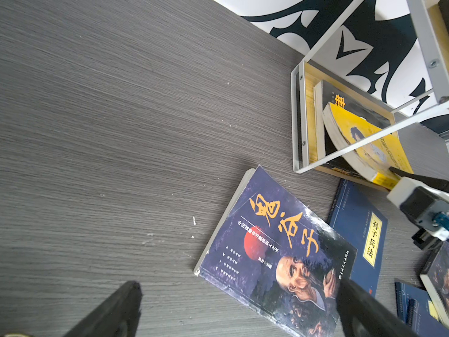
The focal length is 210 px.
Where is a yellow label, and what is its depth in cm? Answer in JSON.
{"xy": [372, 242], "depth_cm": 38.3}
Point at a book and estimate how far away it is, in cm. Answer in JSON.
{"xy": [276, 257], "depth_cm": 27.4}
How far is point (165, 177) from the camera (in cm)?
25.4
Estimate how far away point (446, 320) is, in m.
0.407
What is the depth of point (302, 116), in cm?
35.9
